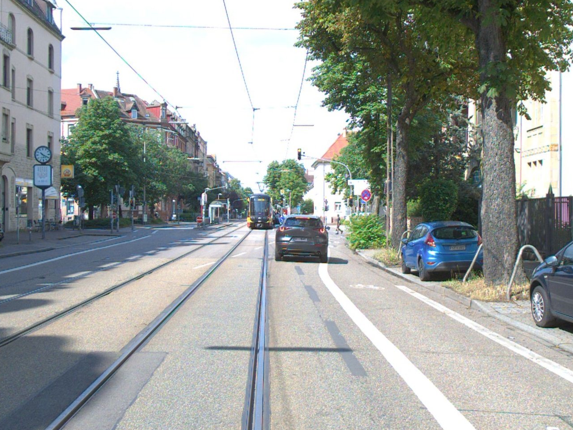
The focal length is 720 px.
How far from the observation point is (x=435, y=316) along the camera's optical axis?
1170 centimetres

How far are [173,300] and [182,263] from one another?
32.8 feet

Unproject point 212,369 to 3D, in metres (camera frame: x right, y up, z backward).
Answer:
(-0.73, -1.45, -7.08)

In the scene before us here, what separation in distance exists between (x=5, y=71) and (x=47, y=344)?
40138 mm

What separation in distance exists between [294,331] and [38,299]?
18.6 ft

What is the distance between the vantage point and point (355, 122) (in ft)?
113

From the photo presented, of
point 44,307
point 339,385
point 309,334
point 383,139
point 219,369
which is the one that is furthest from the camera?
point 383,139

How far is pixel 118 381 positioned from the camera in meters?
6.66

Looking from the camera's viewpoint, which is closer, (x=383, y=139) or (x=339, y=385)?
(x=339, y=385)

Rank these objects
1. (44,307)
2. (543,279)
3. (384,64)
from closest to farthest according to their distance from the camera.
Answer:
(543,279)
(44,307)
(384,64)

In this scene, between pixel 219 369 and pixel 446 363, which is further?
pixel 446 363

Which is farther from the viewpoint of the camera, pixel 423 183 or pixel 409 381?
pixel 423 183

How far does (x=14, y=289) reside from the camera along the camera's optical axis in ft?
48.2

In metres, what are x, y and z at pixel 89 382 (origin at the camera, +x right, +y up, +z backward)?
(-1.79, -1.45, -6.53)

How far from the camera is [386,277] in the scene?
764 inches

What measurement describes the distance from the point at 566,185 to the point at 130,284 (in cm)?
2886

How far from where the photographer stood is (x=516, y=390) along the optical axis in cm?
662

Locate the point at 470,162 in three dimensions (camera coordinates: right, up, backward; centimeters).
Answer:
(1162, 317, -4564)

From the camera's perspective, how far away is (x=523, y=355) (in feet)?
27.8

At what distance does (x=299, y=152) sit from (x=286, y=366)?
49.6m

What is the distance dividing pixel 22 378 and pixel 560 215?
19027 mm

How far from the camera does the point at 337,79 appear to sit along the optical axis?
110ft

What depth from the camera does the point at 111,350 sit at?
8.09 m
